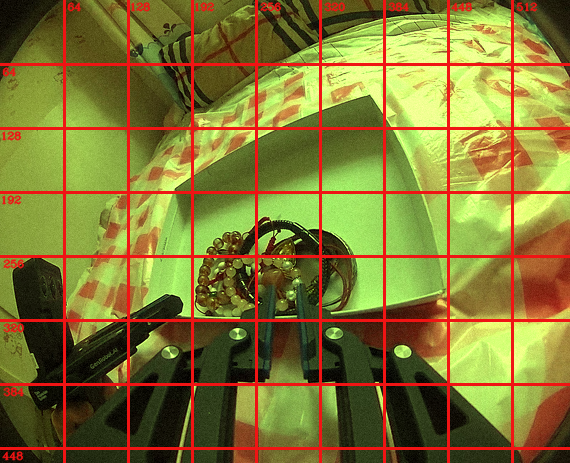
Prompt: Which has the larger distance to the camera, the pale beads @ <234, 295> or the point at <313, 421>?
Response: pale beads @ <234, 295>

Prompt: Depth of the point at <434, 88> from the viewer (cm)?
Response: 16.3

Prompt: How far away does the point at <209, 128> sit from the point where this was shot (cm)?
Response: 56.3

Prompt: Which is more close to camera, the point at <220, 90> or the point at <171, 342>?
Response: point at <171, 342>

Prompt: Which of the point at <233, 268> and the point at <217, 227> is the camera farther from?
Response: point at <217, 227>

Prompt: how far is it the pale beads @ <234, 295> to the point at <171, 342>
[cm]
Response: 11.9

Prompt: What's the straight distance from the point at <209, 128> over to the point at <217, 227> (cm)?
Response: 46.7

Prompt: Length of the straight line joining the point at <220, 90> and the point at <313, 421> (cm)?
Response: 100.5

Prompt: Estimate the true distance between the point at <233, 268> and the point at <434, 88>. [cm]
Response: 29.3

